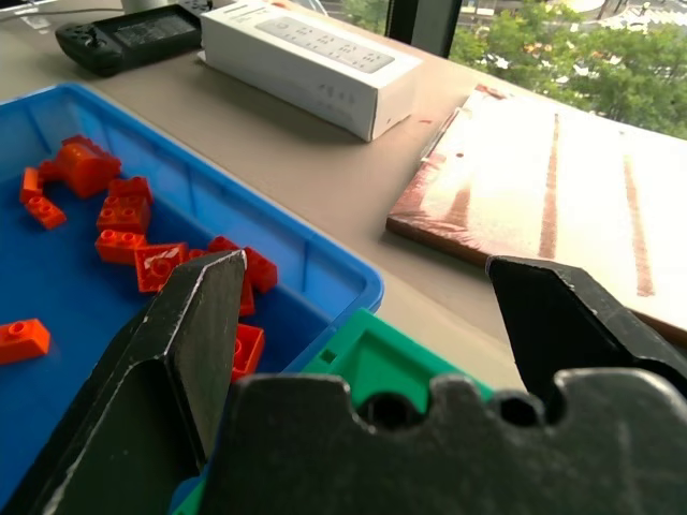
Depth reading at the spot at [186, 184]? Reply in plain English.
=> From the viewpoint of this photo, the spot at [186, 184] is 0.298 meters away.
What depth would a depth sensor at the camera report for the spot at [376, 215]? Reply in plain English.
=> Measured from the camera, the spot at [376, 215] is 0.346 meters away.
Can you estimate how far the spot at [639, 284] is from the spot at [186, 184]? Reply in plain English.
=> The Euclidean distance from the spot at [186, 184] to the spot at [639, 284] measures 0.325 meters.
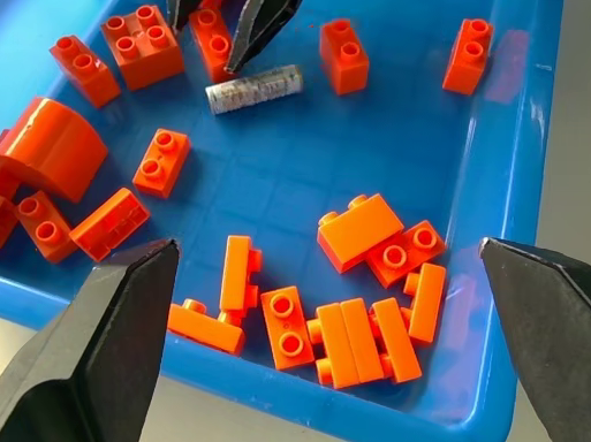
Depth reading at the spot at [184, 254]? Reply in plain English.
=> From the viewpoint of this photo, the spot at [184, 254] is 0.186 meters away.
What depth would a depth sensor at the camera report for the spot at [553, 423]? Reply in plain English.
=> Measured from the camera, the spot at [553, 423] is 0.074 meters away.
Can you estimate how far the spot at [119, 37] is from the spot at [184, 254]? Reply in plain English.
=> The Euclidean distance from the spot at [184, 254] to the spot at [119, 37] measures 0.108 meters.
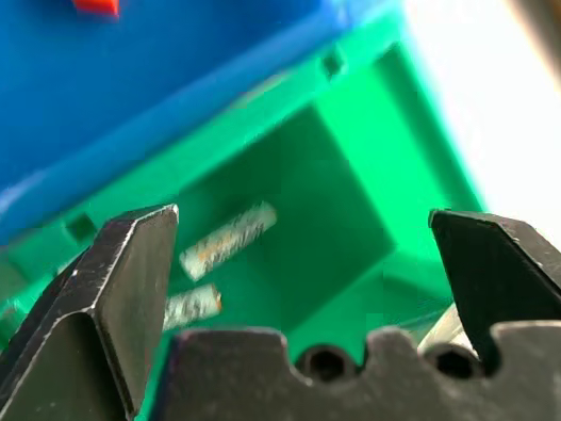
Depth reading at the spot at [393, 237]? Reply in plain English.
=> From the viewpoint of this photo, the spot at [393, 237] is 0.233 meters away.
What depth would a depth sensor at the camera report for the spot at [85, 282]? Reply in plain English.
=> Measured from the camera, the spot at [85, 282] is 0.062 meters away.
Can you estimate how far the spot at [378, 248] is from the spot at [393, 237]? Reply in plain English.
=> The Euclidean distance from the spot at [393, 237] to the spot at [378, 248] measures 0.010 meters.
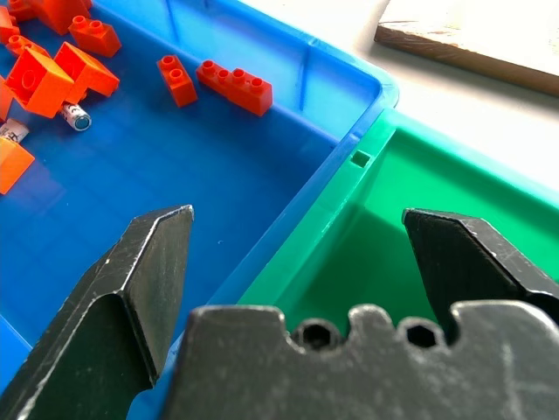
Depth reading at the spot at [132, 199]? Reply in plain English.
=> From the viewpoint of this photo, the spot at [132, 199] is 0.214 meters away.
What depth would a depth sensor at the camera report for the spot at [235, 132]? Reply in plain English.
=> Measured from the camera, the spot at [235, 132] is 0.233 meters away.
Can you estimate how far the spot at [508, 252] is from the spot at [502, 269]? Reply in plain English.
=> The Euclidean distance from the spot at [502, 269] to the spot at [508, 252] measures 0.005 meters.
